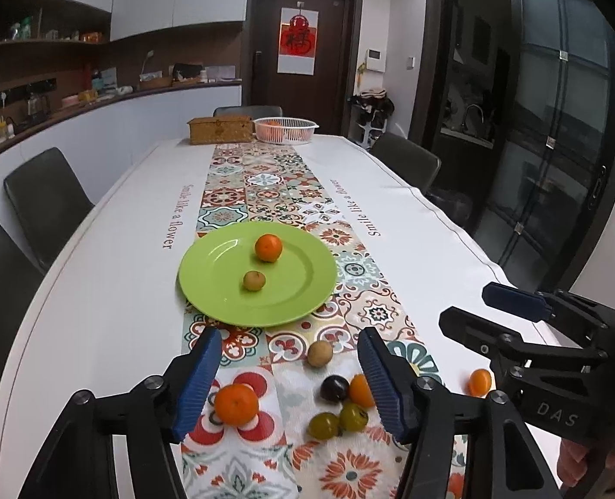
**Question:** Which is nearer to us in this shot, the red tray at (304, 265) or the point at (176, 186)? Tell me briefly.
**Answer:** This image doesn't seem to have a red tray in it.

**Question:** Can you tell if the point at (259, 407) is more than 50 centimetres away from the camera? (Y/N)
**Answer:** N

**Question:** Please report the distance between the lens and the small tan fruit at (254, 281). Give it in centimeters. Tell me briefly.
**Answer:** Around 33.5 centimetres.

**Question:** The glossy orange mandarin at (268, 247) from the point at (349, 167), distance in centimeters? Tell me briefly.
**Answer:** It comes to 55.1 centimetres.

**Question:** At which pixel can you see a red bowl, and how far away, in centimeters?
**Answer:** I don't see any red bowl in this image.

